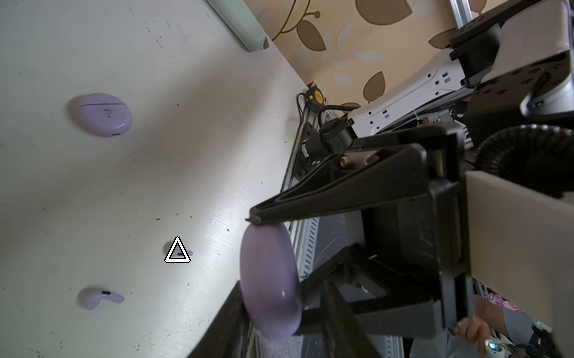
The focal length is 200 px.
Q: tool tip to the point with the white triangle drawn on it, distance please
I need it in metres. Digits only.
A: 0.226
